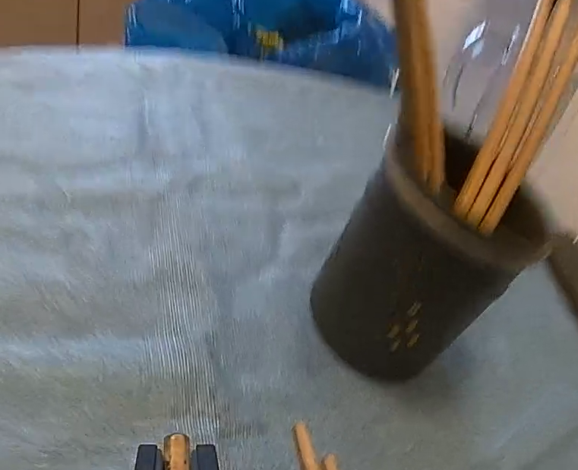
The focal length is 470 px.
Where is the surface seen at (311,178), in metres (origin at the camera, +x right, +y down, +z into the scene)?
(0.017, -0.040, 0.330)

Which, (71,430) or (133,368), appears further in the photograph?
(133,368)

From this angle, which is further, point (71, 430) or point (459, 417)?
point (459, 417)

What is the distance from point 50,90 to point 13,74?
0.051 meters

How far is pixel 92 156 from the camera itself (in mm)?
277

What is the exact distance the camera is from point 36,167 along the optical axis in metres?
0.255

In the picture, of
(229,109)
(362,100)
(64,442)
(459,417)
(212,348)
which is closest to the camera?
(64,442)

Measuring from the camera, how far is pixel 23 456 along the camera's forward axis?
13.7cm

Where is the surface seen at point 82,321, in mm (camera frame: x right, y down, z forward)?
(-91, 37, 189)

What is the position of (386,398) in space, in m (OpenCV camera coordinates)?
(0.050, 0.076, 0.215)

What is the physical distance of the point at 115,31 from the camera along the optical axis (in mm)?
1229

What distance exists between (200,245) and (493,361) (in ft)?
0.614

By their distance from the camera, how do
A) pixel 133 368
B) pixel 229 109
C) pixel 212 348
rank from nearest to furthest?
pixel 133 368 < pixel 212 348 < pixel 229 109

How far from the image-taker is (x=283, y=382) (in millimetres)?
201

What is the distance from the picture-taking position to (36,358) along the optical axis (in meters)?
0.168

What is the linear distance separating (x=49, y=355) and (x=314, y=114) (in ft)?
1.025

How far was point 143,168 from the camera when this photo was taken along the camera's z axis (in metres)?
0.281

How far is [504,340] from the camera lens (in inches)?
11.00

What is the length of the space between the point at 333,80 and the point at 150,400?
0.412 metres

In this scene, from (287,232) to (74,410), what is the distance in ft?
0.524

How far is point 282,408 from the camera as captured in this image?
7.52 inches

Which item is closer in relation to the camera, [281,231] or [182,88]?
[281,231]

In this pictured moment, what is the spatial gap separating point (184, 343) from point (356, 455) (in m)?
0.092
